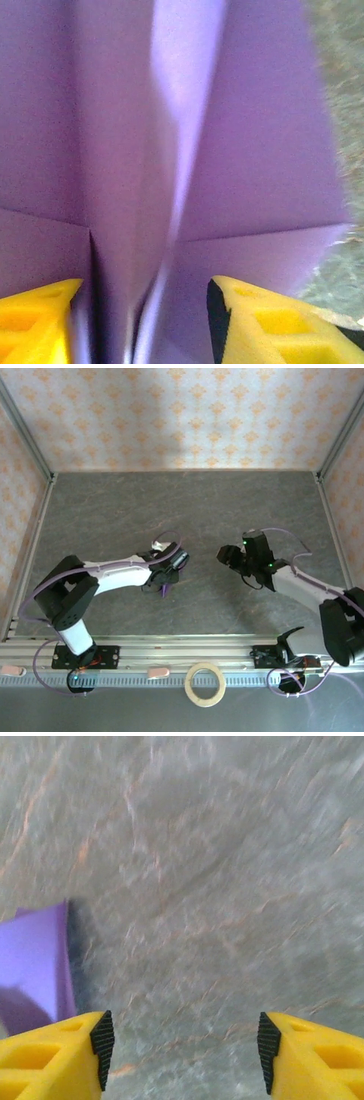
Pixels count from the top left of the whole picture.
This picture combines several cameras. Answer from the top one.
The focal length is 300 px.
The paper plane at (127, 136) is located 5 centimeters from the end effector's fingertips.
